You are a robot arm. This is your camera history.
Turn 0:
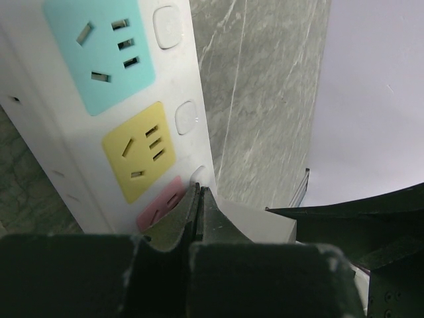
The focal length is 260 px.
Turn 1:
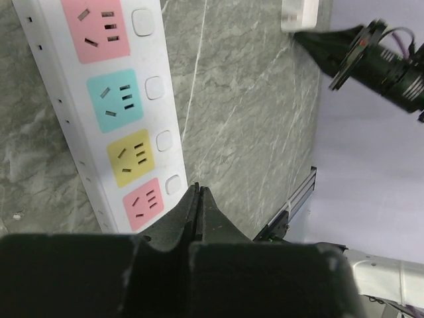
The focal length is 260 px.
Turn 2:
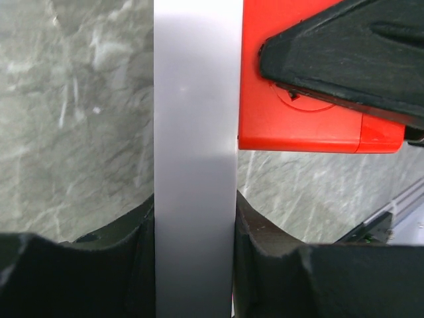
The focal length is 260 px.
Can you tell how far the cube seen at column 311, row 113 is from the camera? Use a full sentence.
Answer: From the look of it, the cube seen at column 311, row 113 is 0.095 m from the camera.
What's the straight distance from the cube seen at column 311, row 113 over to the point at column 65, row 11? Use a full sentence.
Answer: The distance from the cube seen at column 311, row 113 to the point at column 65, row 11 is 0.139 m.
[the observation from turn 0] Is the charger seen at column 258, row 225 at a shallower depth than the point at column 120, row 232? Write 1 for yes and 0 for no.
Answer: 0
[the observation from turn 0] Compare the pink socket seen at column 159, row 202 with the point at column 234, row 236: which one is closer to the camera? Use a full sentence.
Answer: In the comparison between the pink socket seen at column 159, row 202 and the point at column 234, row 236, the closer to the camera is the point at column 234, row 236.
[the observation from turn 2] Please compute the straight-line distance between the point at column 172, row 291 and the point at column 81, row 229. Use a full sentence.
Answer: The distance of the point at column 172, row 291 from the point at column 81, row 229 is about 0.104 m.
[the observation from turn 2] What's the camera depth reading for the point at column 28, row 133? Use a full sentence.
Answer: The camera is separated from the point at column 28, row 133 by 0.144 m.
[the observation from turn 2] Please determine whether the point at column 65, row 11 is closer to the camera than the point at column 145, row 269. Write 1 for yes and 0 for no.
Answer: 0
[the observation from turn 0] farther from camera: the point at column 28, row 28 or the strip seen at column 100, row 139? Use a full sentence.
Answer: In terms of distance to the camera, between the point at column 28, row 28 and the strip seen at column 100, row 139 the larger belongs to the strip seen at column 100, row 139.
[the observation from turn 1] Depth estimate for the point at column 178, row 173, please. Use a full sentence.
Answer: Along the camera's viewing axis, the point at column 178, row 173 is 0.227 m out.
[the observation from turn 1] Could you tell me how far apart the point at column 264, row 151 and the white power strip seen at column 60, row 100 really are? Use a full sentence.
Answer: Measured in 3D, the distance from the point at column 264, row 151 to the white power strip seen at column 60, row 100 is 0.324 m.
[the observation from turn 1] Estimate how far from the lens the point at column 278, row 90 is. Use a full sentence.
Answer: The point at column 278, row 90 sits 0.409 m from the camera.
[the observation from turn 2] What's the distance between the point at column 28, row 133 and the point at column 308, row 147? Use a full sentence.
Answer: The straight-line distance between the point at column 28, row 133 and the point at column 308, row 147 is 0.147 m.
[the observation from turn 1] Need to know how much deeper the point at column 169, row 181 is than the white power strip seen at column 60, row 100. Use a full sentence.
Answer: Taking the white power strip seen at column 60, row 100 as the reference, the point at column 169, row 181 is farther away by 0.071 m.
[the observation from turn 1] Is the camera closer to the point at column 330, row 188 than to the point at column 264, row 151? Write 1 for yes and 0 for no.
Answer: 0
